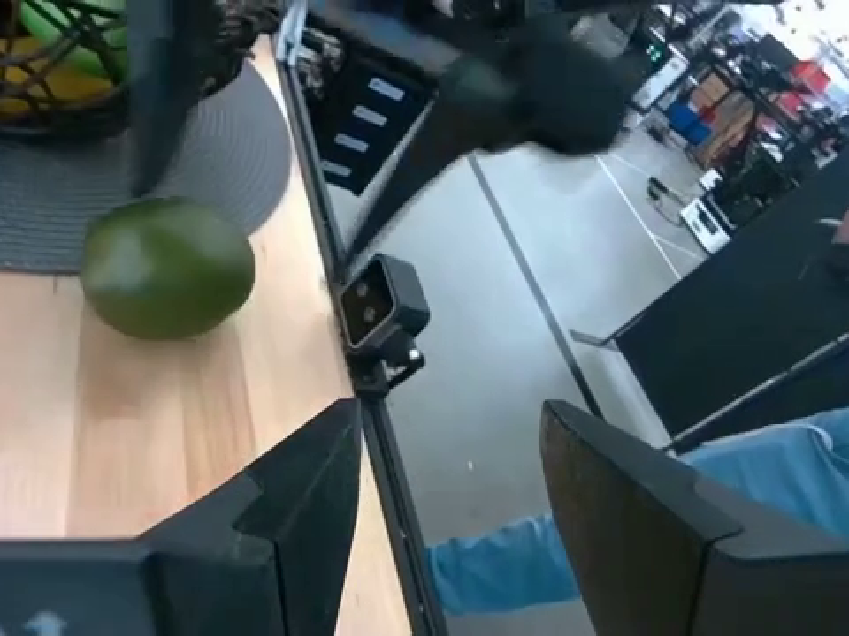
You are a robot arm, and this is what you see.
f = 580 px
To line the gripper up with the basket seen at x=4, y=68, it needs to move twenty-one centimetres to the left.
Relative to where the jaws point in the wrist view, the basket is eight centimetres up.
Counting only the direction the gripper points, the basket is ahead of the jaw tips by twenty-one centimetres.
